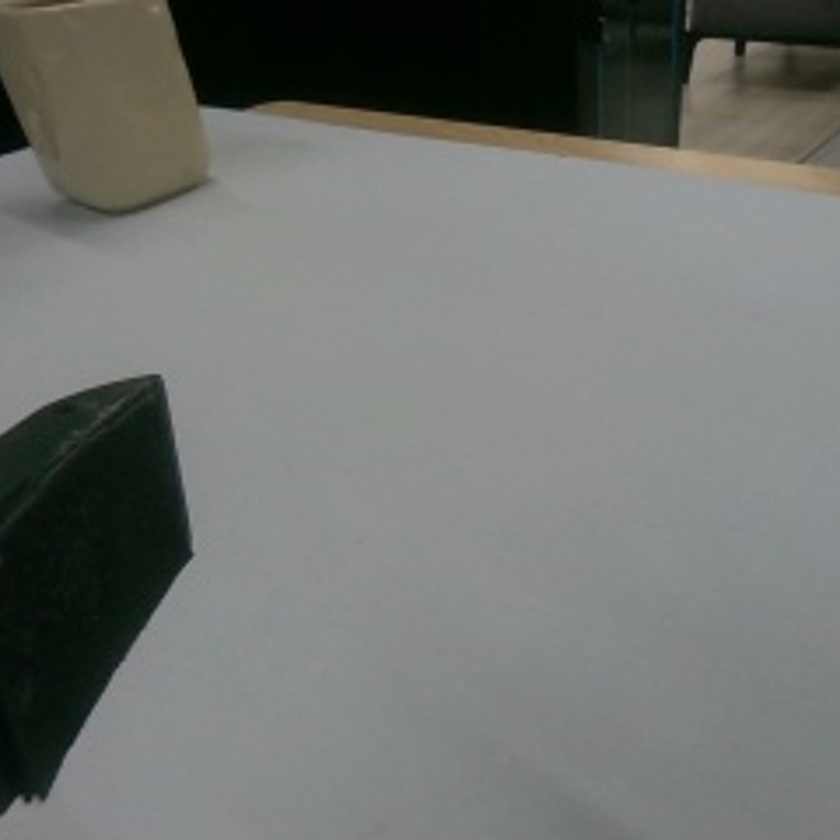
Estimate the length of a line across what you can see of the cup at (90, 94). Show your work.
Actual size ≈ 9.9 cm
Edge pixels: (18, 119), (184, 64)
Apparent size = √((184 − 18)² + (119 − 64)²) = 175 px
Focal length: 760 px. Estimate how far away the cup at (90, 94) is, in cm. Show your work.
Distance = focal length × actual size / apparent size = 760 × 9.9 / 175 = 43.0 cm
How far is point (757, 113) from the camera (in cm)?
303.1
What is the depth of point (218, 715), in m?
0.172
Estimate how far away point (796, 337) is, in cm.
28.1
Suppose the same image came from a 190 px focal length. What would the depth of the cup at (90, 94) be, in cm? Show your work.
Distance = focal length × actual size / apparent size = 190 × 9.9 / 175 = 10.7 cm
